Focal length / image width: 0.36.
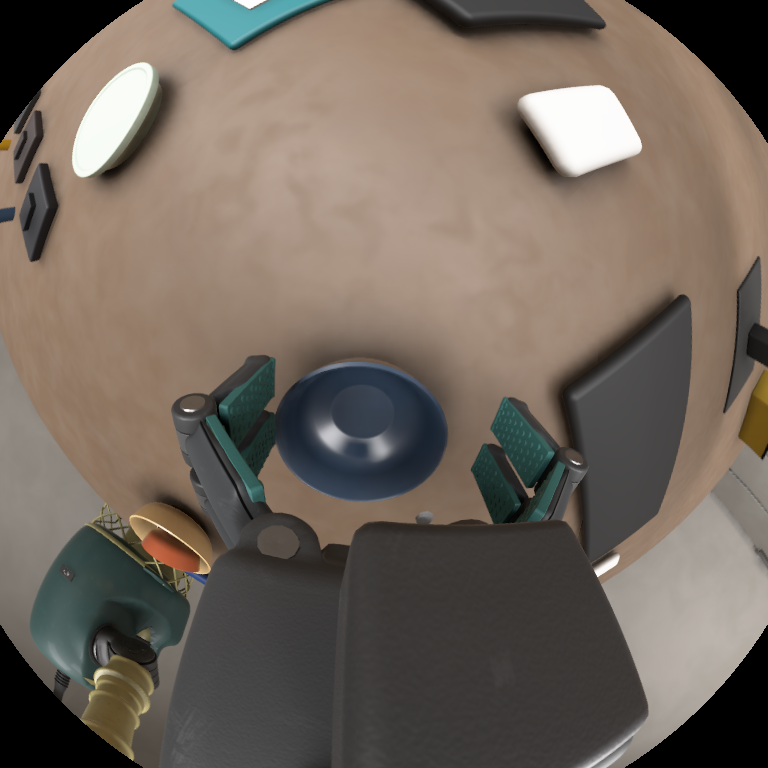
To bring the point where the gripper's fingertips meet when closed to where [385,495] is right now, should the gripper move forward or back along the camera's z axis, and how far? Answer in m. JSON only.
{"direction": "forward", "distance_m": 0.036}

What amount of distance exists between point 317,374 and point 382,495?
94 mm

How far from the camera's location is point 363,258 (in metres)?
0.146

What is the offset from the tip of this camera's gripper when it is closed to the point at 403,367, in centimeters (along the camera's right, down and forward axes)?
(1.2, -3.0, 4.1)

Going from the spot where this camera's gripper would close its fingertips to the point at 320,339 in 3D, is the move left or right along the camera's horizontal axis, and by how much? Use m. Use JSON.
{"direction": "left", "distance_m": 0.040}

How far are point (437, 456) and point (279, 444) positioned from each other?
9.3 centimetres

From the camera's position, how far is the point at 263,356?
0.372 ft

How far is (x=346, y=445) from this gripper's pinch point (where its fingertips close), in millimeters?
66

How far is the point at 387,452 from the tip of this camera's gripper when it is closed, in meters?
0.062

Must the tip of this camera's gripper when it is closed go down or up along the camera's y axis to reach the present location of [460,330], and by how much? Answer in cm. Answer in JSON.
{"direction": "up", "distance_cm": 5.3}

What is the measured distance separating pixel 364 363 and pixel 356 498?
96mm

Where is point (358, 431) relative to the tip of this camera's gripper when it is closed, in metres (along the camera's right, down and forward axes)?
(-0.019, 0.014, 0.054)

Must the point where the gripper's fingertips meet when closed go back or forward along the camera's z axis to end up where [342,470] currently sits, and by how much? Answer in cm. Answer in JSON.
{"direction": "forward", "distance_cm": 5.0}

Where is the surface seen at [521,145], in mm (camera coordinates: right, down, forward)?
(87, -151, 110)

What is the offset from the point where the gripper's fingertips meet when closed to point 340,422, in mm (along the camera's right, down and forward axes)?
(-31, 7, 50)

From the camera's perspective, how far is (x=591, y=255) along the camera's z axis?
14.0 centimetres

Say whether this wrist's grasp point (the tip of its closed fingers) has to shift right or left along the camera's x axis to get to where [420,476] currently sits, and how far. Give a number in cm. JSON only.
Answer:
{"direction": "right", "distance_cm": 2.2}

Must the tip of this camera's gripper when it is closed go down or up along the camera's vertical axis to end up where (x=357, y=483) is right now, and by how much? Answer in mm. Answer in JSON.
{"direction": "down", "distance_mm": 49}

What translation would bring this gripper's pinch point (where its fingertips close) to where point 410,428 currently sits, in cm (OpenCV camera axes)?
(1.7, 1.1, 4.6)

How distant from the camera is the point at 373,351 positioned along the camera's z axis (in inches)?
6.72
